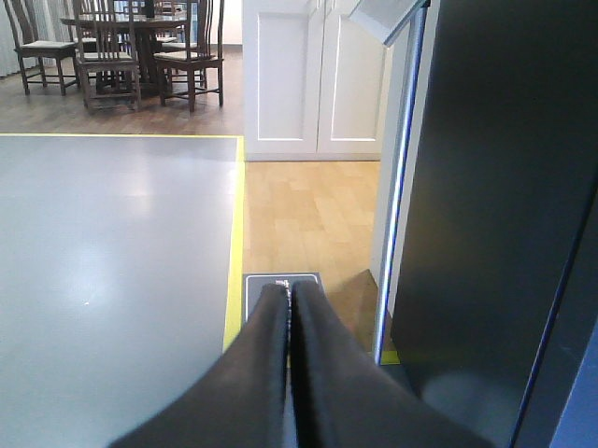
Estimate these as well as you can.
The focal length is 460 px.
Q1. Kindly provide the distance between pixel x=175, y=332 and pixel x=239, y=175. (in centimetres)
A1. 138.9 centimetres

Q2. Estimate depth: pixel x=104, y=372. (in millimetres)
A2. 1359 millimetres

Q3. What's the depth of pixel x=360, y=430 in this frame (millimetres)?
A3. 59 millimetres

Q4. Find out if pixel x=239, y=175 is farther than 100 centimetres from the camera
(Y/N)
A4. Y

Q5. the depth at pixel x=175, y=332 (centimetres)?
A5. 151.7 centimetres

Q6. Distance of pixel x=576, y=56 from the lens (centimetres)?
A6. 62.3 centimetres

